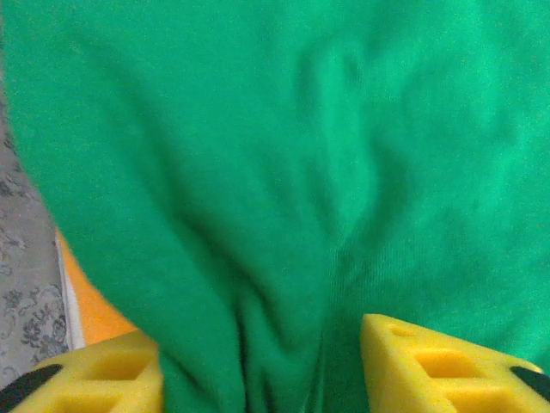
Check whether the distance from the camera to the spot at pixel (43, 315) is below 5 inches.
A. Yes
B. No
B
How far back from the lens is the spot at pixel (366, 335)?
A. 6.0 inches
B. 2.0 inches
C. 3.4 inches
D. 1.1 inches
C
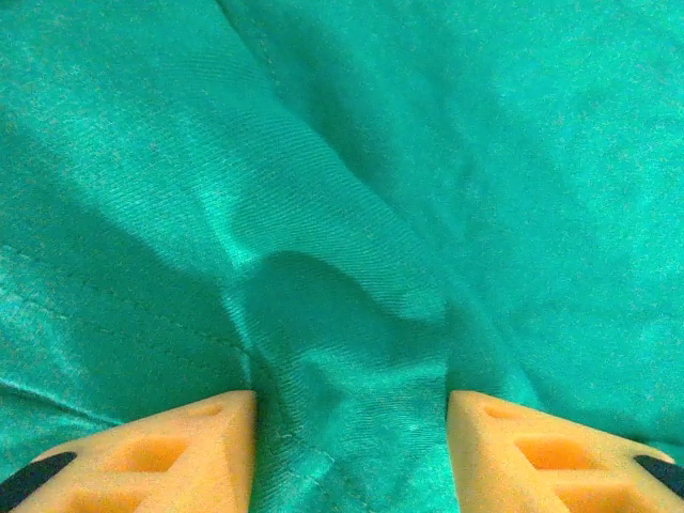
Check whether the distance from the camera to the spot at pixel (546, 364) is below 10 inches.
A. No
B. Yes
B
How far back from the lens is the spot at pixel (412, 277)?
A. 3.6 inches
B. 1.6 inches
A
